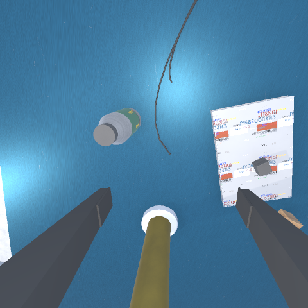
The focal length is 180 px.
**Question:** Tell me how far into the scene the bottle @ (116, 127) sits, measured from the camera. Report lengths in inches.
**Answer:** 10.6in.

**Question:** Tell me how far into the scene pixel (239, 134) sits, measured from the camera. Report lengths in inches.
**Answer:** 13.6in.

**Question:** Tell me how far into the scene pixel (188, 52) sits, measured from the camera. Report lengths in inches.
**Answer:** 12.9in.

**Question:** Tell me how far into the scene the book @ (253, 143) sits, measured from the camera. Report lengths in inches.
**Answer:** 13.7in.

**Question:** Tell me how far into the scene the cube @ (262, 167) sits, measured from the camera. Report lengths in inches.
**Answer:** 13.3in.

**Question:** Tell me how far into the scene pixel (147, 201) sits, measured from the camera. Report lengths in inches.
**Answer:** 17.6in.

